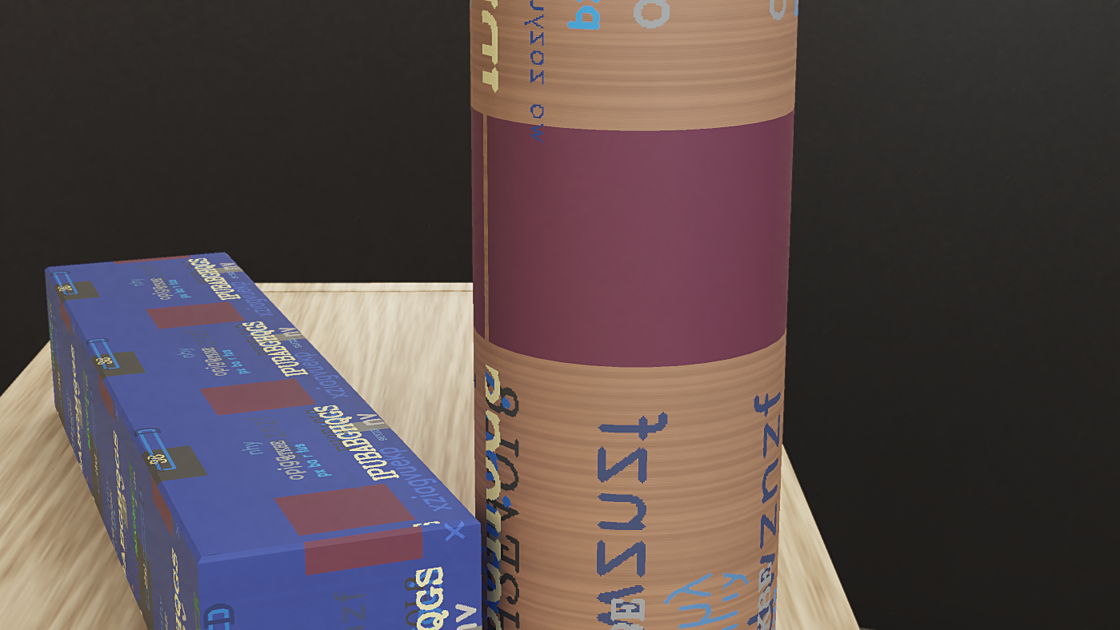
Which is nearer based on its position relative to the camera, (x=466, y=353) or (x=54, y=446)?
(x=54, y=446)

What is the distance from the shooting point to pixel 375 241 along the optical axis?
400.2 centimetres

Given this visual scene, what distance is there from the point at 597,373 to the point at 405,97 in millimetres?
3652

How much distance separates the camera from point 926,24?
3.56m

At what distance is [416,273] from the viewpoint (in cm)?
399.4

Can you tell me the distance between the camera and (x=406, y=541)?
0.978ft

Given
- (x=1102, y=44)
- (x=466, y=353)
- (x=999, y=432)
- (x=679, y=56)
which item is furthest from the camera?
(x=999, y=432)

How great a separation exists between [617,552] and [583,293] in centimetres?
4.3

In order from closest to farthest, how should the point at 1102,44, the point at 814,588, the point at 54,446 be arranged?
1. the point at 814,588
2. the point at 54,446
3. the point at 1102,44

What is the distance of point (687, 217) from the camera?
28.5cm

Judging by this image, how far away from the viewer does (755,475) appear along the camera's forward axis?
30.5cm

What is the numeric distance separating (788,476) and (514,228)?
15.9 centimetres

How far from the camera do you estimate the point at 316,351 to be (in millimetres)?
395

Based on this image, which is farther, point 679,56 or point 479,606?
point 479,606

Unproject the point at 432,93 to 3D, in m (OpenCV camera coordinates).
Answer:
(-0.267, -0.463, 3.878)

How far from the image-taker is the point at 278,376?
1.237 ft

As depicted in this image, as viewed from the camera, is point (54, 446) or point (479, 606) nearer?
point (479, 606)

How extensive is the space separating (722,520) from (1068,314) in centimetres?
345.7

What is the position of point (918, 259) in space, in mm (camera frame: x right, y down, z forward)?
(711, -110, 3677)

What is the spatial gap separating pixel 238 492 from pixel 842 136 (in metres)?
3.42

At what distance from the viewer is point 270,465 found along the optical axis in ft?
1.07

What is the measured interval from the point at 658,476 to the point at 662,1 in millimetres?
75

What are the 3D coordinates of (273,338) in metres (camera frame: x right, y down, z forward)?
(-0.063, 0.005, 0.404)
